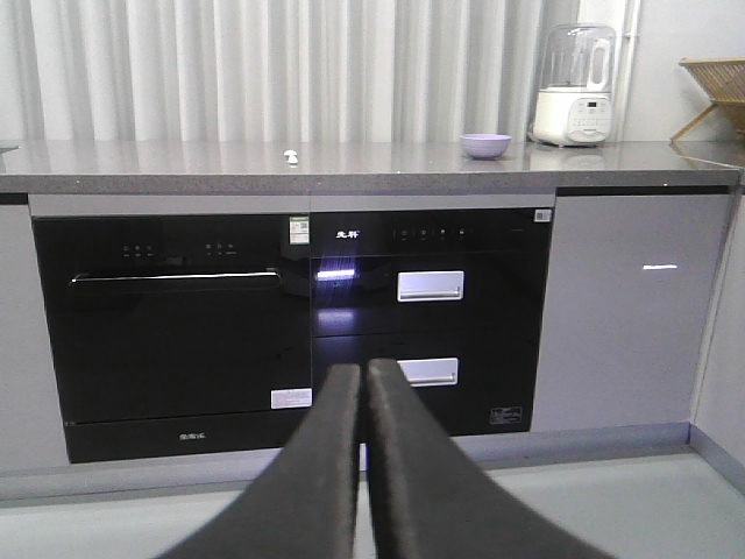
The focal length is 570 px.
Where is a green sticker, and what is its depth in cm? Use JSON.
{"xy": [298, 231], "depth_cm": 129.6}
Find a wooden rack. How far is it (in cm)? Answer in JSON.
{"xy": [717, 93], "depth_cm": 187.2}
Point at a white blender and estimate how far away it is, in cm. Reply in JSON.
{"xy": [574, 87], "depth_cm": 176.7}
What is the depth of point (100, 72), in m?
1.740
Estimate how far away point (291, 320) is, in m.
1.358
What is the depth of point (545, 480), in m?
1.529
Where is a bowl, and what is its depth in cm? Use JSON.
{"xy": [484, 143], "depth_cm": 145.5}
